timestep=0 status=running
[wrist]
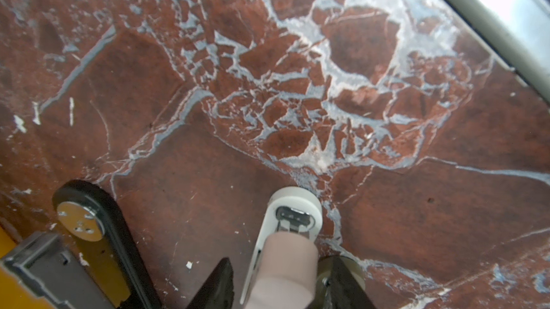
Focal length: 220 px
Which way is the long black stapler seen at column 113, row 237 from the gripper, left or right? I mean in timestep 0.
left
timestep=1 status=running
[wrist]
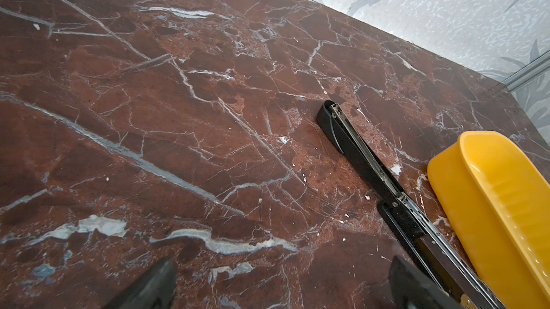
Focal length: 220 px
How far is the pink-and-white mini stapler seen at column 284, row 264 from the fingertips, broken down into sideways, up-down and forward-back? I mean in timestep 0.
right: 0.002 m, up: 0.021 m and back: 0.013 m
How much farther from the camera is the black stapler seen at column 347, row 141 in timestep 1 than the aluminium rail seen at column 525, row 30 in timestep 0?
0.205 m
